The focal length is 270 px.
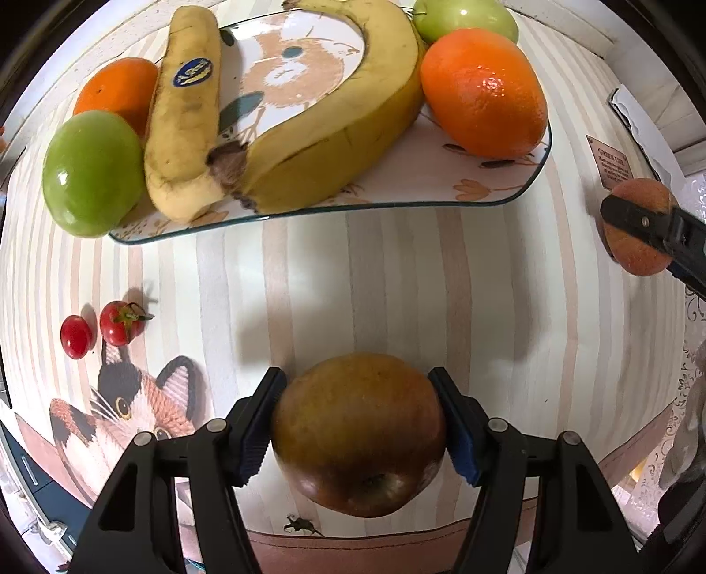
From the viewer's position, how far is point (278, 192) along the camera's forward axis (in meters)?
0.094

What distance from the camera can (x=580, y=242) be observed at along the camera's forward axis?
0.137 metres

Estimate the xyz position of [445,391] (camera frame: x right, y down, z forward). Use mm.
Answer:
(33, 33, 90)

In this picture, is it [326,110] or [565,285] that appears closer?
[326,110]

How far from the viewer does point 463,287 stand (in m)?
0.134

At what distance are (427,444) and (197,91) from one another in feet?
0.640

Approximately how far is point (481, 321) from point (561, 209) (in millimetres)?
102

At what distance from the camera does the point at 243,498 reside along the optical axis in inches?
5.12

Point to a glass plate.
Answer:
(441, 194)

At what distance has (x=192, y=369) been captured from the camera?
0.131m

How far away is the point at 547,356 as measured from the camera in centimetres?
13.6

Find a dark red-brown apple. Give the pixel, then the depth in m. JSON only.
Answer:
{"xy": [358, 434], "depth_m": 0.072}

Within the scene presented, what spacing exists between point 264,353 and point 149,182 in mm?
104

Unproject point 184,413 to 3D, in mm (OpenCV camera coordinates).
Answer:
(-103, 69, 130)

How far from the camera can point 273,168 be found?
0.288 ft

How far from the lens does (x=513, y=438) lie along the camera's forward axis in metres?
0.060

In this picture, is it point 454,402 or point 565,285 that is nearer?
point 454,402

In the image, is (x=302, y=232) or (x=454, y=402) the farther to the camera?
(x=302, y=232)
